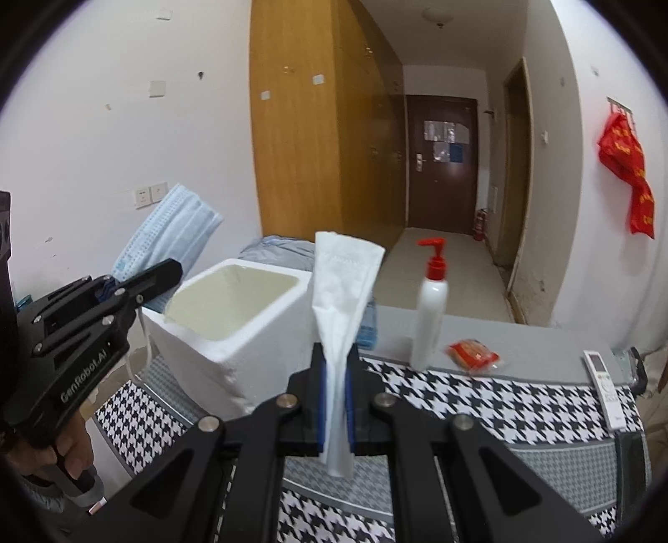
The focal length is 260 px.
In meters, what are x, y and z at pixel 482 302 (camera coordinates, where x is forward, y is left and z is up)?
(1.817, -1.190, -0.148)

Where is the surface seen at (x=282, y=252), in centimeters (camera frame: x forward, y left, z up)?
(146.6, 30.5, 18.3)

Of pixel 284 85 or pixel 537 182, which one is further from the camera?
pixel 537 182

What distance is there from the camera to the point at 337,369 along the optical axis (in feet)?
0.337

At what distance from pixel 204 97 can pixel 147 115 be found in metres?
0.375

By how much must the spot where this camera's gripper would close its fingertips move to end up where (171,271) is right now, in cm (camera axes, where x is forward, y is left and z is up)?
(1.1, 10.5, 4.5)

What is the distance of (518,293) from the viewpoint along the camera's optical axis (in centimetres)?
162.6

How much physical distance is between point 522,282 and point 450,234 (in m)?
1.988

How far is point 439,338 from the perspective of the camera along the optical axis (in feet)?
1.401

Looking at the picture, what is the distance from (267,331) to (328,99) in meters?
1.348

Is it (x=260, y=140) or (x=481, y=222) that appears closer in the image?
(x=260, y=140)

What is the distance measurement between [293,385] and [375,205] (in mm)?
2078

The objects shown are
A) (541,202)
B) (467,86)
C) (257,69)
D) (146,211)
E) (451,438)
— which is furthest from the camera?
(467,86)

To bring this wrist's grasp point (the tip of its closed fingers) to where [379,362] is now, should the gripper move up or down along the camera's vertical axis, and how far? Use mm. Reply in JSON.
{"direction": "down", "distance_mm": 88}

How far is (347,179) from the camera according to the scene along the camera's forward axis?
140.7cm

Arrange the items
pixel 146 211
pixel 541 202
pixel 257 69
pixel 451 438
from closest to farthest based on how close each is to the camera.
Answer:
pixel 451 438 → pixel 146 211 → pixel 257 69 → pixel 541 202

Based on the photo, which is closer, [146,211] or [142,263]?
[142,263]

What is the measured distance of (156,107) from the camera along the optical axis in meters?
0.735

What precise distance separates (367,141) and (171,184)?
52.25 inches

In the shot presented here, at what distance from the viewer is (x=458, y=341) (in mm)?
414

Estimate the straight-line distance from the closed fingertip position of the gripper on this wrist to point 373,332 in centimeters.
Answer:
29.7

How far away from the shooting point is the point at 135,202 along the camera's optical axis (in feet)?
2.650

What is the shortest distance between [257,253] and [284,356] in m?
1.323

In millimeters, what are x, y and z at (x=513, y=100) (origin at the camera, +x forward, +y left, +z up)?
(1508, -1731, 1773)

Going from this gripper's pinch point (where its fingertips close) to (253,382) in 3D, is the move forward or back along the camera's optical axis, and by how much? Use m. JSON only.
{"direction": "forward", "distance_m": 0.092}

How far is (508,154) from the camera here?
6.039 feet

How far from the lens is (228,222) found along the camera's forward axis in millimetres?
1370
